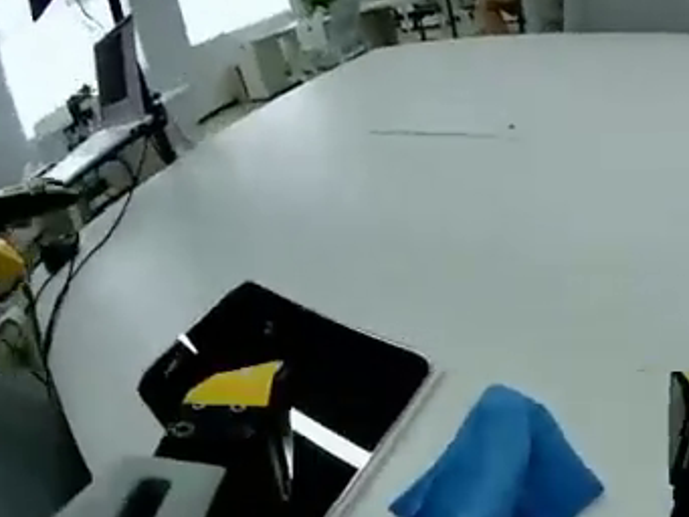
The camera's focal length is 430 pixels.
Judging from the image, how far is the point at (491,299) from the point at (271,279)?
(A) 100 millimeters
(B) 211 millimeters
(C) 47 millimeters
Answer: B
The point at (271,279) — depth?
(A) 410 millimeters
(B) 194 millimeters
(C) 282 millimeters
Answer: A
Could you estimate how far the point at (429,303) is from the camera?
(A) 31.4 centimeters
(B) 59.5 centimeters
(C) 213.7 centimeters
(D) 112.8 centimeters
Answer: A
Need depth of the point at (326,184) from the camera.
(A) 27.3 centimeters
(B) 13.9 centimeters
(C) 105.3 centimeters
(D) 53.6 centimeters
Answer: D
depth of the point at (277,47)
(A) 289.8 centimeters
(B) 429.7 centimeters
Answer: B
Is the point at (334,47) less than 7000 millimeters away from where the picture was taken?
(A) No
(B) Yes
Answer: B
